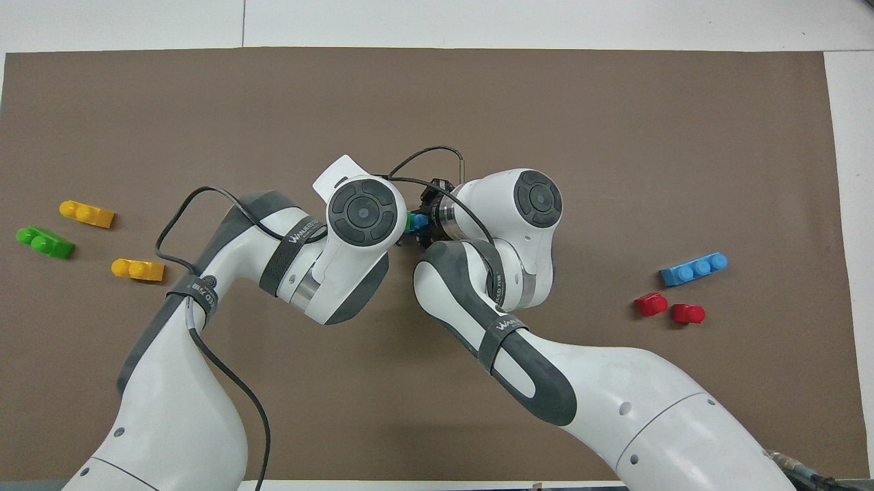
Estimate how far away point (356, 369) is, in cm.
83.7
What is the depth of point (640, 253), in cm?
85.3
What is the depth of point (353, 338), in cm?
84.2
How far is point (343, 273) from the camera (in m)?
0.49
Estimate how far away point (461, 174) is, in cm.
87.9
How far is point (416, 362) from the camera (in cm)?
83.6
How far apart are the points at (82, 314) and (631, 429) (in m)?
0.92
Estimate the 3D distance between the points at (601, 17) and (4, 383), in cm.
129.3
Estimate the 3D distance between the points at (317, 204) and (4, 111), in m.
0.63
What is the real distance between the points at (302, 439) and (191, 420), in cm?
49.7
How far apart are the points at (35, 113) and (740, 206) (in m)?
1.34
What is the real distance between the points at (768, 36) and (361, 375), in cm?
101.2
